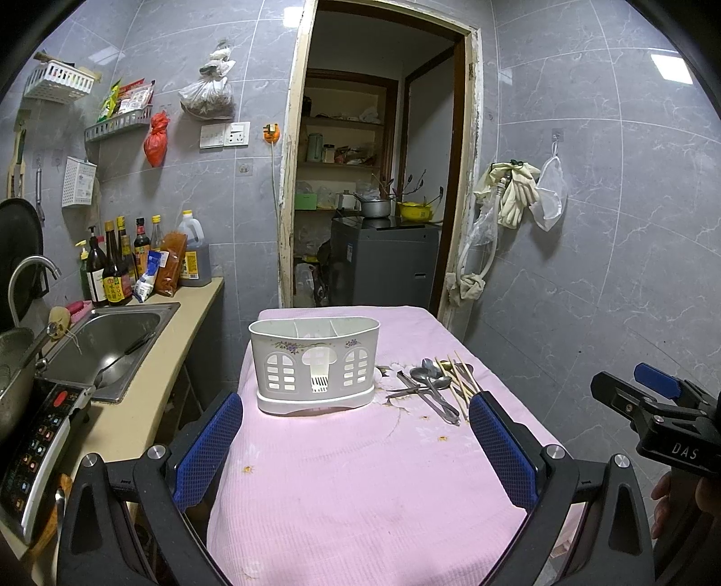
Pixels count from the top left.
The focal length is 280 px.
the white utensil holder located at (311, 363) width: 176 millimeters
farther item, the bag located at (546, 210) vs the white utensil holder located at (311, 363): the bag
